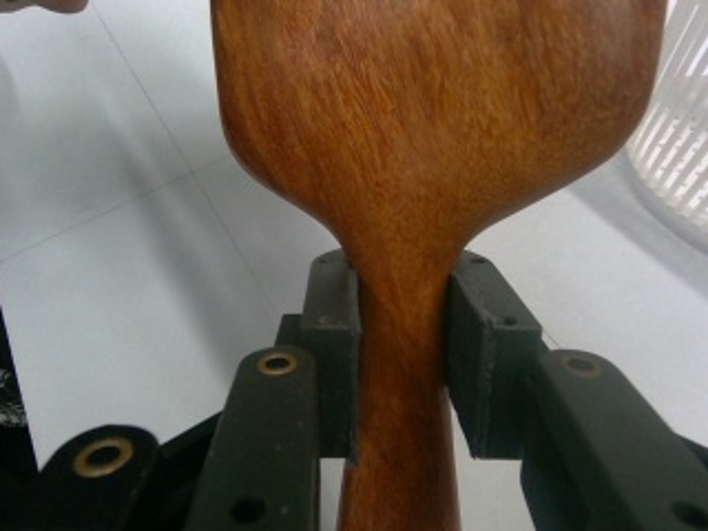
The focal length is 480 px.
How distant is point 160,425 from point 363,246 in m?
0.146

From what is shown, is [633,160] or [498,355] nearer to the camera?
[498,355]

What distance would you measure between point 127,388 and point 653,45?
0.207 meters

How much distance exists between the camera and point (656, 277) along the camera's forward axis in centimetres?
21.5

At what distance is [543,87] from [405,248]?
35mm

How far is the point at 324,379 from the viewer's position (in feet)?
0.250

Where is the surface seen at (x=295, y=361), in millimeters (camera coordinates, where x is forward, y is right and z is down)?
(72, -9, 14)

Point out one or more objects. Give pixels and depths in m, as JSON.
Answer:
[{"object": "brush", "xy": [428, 122], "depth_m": 0.081}]

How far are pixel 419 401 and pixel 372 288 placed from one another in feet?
0.073

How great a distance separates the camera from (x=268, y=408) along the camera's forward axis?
0.062 meters

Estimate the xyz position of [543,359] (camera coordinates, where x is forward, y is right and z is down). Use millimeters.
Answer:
(73, 29, 14)

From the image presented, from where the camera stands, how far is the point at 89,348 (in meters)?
0.210

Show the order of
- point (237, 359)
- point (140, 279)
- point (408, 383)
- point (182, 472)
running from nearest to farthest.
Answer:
1. point (182, 472)
2. point (408, 383)
3. point (237, 359)
4. point (140, 279)

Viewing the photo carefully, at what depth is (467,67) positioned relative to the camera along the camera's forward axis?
78 millimetres

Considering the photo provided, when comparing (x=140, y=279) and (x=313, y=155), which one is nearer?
(x=313, y=155)

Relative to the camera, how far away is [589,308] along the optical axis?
20.8cm

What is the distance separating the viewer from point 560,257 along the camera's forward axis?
0.731 feet

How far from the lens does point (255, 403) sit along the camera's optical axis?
0.063m
